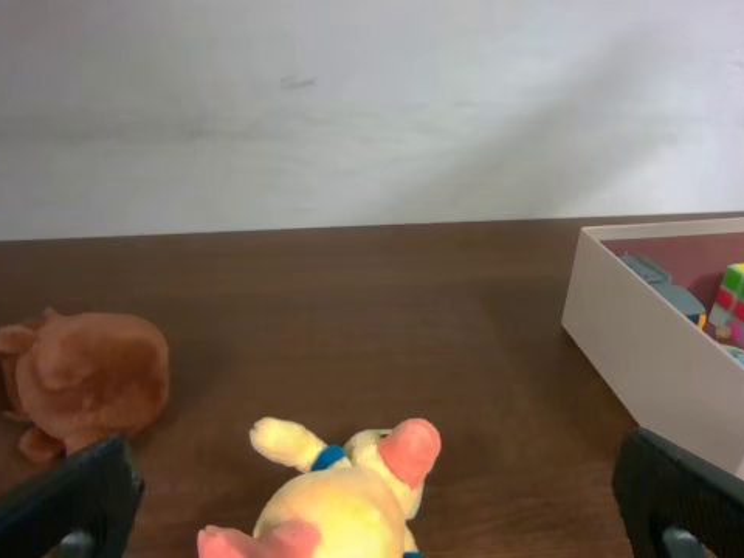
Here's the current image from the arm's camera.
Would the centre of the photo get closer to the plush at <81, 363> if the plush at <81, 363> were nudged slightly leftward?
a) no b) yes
a

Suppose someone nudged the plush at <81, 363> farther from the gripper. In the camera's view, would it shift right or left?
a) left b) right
a

